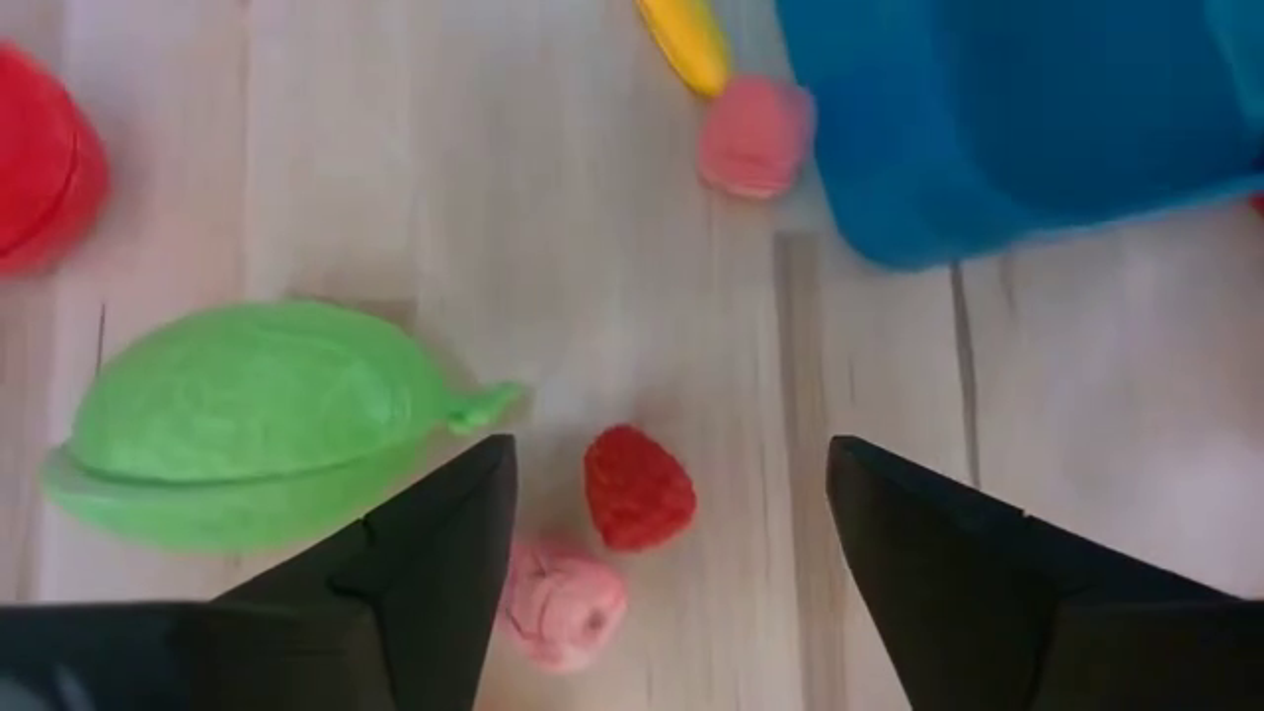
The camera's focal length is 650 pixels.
I'm wondering whether the green fruit is less wide than 2.2 cm.
a. Yes
b. No
Answer:
b. No
Which object lies further away from the lens, the yellow banana or the green fruit?
a. the green fruit
b. the yellow banana
Answer:
b. the yellow banana
The small red strawberry is how far from the camera?
a. 7.9 cm
b. 13.7 cm
Answer:
b. 13.7 cm
